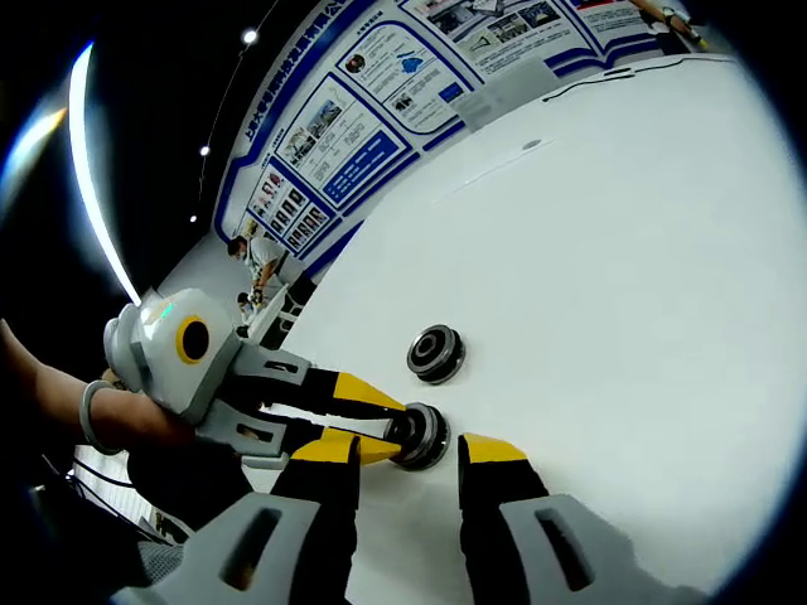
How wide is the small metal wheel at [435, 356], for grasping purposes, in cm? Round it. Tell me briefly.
Probably around 4 centimetres.
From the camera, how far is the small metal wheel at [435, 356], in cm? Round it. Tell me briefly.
Roughly 18 centimetres.
